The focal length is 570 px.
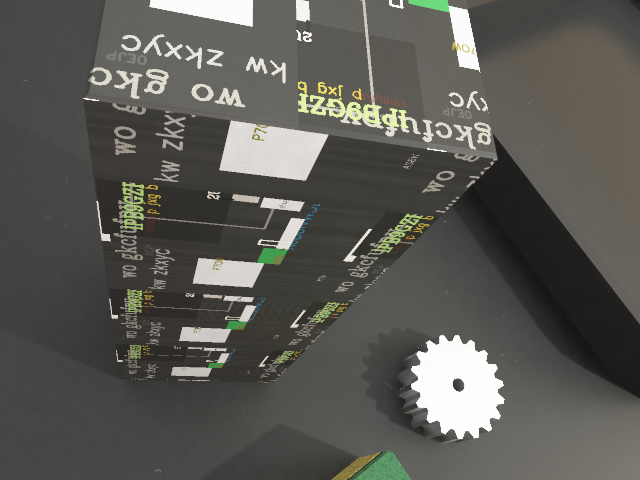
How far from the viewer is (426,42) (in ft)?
0.362

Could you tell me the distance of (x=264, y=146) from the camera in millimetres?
97

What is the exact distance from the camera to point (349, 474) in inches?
9.58

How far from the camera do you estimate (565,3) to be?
0.470m

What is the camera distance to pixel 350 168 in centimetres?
10.5

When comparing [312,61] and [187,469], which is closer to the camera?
[312,61]

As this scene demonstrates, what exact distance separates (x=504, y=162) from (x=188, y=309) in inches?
9.12

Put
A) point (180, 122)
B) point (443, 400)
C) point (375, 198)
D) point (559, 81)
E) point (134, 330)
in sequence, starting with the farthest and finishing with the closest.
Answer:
point (559, 81) > point (443, 400) > point (134, 330) > point (375, 198) > point (180, 122)

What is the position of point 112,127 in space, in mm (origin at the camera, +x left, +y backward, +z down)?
(33, -91, -18)

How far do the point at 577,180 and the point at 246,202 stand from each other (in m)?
0.340

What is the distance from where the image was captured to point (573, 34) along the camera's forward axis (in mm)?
464

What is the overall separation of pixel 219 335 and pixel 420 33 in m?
0.128

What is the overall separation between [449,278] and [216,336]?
173 millimetres

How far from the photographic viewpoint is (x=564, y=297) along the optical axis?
34.0cm

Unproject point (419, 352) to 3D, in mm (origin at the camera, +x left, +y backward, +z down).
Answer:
(-50, -285, 57)

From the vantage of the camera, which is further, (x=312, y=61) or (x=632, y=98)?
(x=632, y=98)

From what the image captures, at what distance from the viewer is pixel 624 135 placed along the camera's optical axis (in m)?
0.427
